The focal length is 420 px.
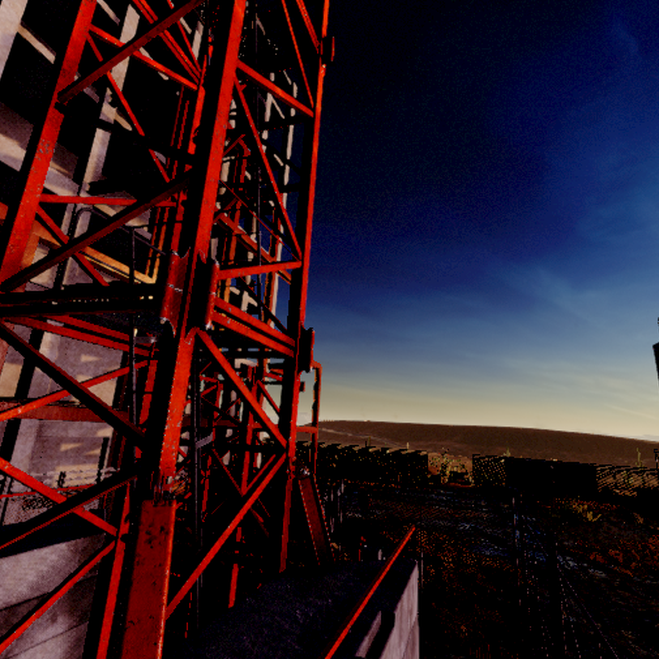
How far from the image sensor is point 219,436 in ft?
78.4

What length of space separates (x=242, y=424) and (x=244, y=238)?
11.6 metres

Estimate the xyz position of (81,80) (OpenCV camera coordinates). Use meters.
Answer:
(-2.87, -2.88, 4.56)

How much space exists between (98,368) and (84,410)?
36.9ft

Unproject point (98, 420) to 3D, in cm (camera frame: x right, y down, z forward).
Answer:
(-607, 235, 1088)

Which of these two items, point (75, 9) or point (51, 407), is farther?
point (51, 407)

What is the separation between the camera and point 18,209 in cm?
425

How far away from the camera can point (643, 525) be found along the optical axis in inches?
884

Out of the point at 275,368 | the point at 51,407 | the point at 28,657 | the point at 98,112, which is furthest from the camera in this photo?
the point at 275,368

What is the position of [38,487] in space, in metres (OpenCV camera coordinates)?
(-3.19, 1.71, 4.57)

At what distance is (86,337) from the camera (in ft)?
16.8

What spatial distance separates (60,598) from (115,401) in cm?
1295

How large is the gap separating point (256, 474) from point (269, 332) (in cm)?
506

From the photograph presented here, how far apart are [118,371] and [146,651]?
391cm

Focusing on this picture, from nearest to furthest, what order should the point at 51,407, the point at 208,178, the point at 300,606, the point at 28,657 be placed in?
the point at 208,178, the point at 300,606, the point at 28,657, the point at 51,407

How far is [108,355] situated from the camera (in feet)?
68.9

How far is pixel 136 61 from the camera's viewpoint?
18282mm

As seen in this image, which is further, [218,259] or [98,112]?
[218,259]

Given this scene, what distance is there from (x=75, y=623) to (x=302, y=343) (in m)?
4.41

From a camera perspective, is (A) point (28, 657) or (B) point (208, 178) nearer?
(B) point (208, 178)

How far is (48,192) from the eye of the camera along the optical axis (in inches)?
544

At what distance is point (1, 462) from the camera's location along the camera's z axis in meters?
4.20

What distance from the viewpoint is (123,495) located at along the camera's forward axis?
571 cm
